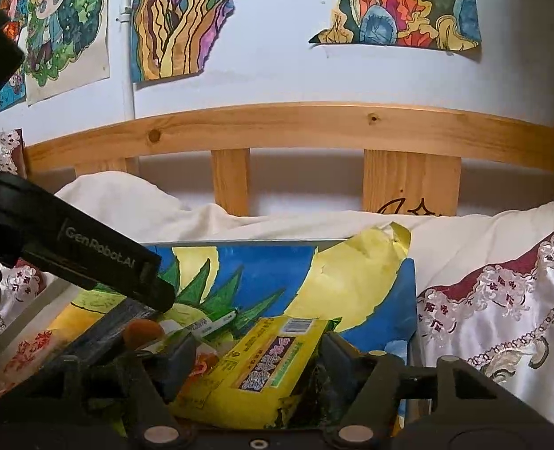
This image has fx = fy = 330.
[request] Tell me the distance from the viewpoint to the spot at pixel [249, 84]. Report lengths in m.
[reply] 0.448 m
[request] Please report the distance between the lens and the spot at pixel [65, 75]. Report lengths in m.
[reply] 0.508 m
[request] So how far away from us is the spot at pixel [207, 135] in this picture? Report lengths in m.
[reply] 0.412 m
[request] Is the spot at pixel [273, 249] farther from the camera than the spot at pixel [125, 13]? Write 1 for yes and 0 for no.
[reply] 0
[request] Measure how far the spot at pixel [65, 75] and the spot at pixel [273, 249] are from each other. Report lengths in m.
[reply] 0.554 m
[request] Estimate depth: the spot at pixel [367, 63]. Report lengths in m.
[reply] 0.400 m
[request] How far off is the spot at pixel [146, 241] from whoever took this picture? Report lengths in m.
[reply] 0.384 m
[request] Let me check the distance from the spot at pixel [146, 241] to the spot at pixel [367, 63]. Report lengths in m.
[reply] 0.368 m
